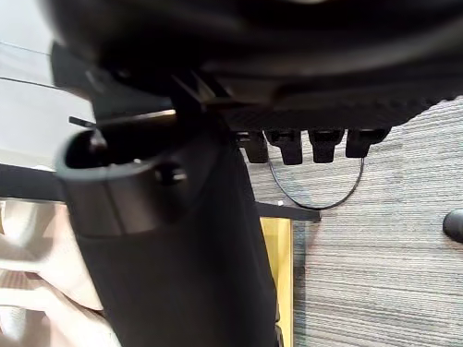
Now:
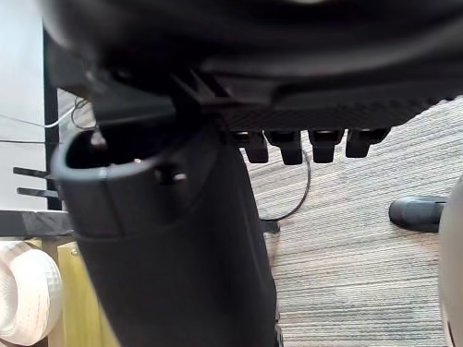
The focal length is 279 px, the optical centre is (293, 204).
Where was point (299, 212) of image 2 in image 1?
[344, 205]
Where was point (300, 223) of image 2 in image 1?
[343, 217]
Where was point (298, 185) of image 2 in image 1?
[348, 177]
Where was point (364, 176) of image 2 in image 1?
[422, 179]
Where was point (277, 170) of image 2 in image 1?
hidden
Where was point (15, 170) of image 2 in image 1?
[70, 119]
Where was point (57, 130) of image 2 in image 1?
hidden
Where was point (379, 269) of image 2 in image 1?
[420, 278]
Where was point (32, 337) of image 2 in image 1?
hidden
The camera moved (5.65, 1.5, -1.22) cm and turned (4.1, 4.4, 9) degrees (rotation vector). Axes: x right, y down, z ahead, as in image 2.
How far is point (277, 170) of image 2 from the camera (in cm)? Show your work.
Match in image 1: hidden, so can't triangulate
Depth ≈ 69.6 cm
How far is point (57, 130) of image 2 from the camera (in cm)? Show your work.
Match in image 1: hidden, so can't triangulate
Depth ≈ 109.0 cm
